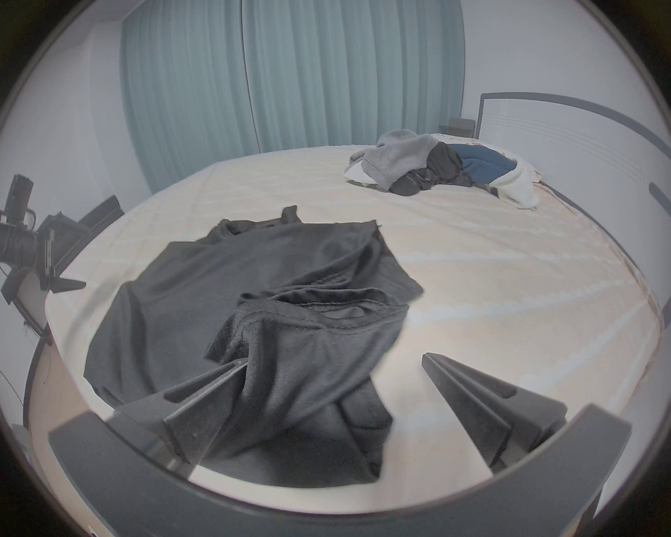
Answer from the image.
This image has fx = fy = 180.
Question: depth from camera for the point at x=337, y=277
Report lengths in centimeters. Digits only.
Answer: 14.8

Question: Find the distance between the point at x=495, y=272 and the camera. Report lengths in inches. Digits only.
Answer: 6.5

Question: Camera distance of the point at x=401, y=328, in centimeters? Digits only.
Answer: 12.9

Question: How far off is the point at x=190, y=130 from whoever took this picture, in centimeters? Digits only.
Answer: 112.1

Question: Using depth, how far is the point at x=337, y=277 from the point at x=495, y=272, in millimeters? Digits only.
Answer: 182

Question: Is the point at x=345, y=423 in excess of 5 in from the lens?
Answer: nope

